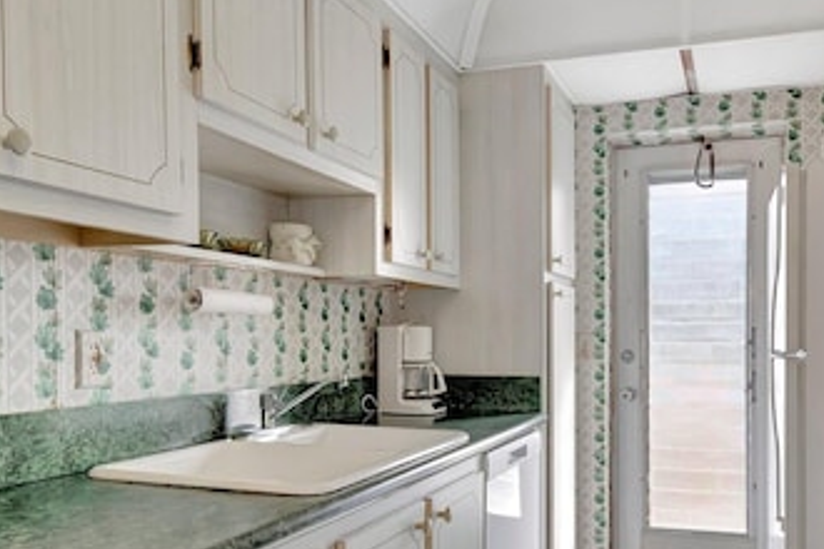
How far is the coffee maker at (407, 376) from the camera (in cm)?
267.2
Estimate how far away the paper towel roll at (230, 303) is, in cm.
178.8
